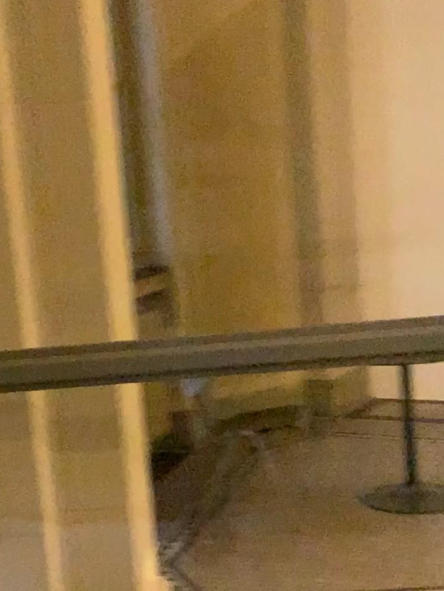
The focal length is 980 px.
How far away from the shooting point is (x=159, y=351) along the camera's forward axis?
1.83 metres

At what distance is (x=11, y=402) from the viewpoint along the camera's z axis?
2.26 metres

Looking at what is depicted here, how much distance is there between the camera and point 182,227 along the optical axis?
183 cm

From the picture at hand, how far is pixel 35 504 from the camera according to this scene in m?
2.33

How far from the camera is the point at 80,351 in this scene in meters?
1.82

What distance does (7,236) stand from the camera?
223 centimetres

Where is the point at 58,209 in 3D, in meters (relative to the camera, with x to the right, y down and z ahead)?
(-0.40, -0.21, 2.38)

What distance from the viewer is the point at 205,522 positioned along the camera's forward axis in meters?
4.15

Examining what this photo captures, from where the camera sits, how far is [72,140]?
2.35m

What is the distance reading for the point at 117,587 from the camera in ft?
8.47
